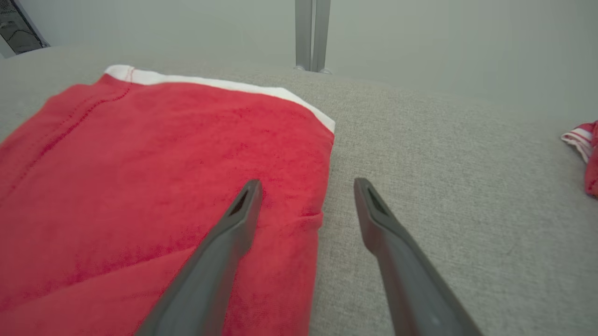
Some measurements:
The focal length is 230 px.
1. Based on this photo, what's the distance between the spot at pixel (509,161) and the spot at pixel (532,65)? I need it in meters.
About 0.445 meters, straight-line.
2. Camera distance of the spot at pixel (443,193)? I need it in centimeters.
It's roughly 15.9 centimeters from the lens.
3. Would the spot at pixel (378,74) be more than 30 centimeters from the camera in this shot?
yes
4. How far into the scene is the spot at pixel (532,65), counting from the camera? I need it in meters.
Roughly 0.443 meters from the viewpoint.
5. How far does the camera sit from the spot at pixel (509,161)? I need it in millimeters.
I'd estimate 185 millimeters.
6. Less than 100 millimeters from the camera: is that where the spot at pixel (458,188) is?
no
